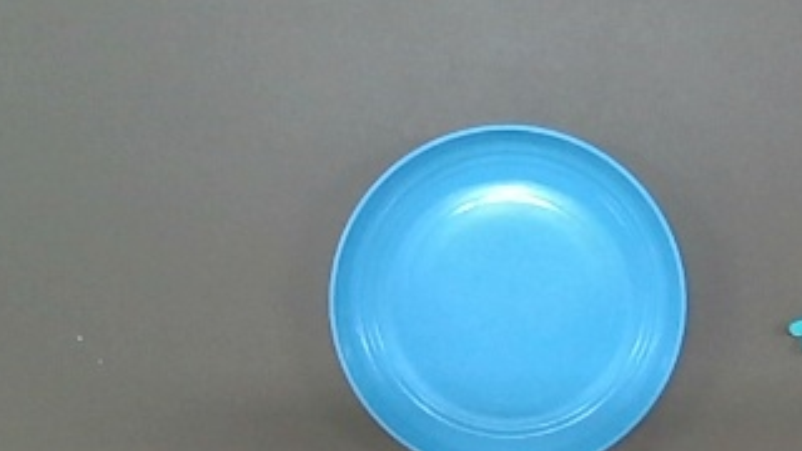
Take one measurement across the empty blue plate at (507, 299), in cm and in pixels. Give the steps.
Physical size ~ 19.9 cm
Edge pixels: (329, 301), (687, 301)
Size in the image = 687 - 329 = 358 px
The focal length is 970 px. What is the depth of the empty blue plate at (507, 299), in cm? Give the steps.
Depth = focal length * physical size / size in the image = 970 * 19.9 / 358 = 53.9 cm
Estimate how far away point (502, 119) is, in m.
0.558
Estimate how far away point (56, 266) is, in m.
0.557
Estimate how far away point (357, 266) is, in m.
0.544
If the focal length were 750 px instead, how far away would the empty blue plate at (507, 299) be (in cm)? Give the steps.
Depth = focal length * physical size / size in the image = 750 * 19.9 / 358 = 41.7 cm
